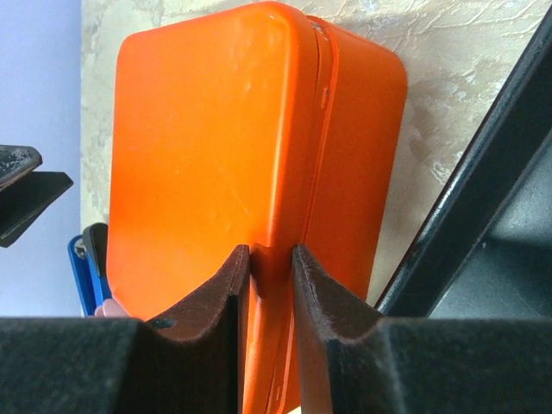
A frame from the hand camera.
Which sits closer to the camera, the spot at pixel x=141, y=288 or the spot at pixel x=229, y=218, in this frame? Answer in a sentence. Pretty sure it's the spot at pixel x=229, y=218.
Which sits closer to the camera, the spot at pixel x=393, y=147 or the spot at pixel x=235, y=256, in this frame? Answer in a sentence. Pretty sure it's the spot at pixel x=235, y=256.
Which sits closer to the camera, the spot at pixel x=3, y=299 or the spot at pixel x=185, y=43, in this frame? Answer in a sentence. Pretty sure it's the spot at pixel x=185, y=43.
depth from camera for the spot at pixel x=165, y=321
Answer in a sentence. The spot at pixel x=165, y=321 sits about 7 cm away.
Can you estimate how far the spot at pixel x=393, y=147 is from the spot at pixel x=185, y=43? Tell me briefly. Best guess: 11 cm.
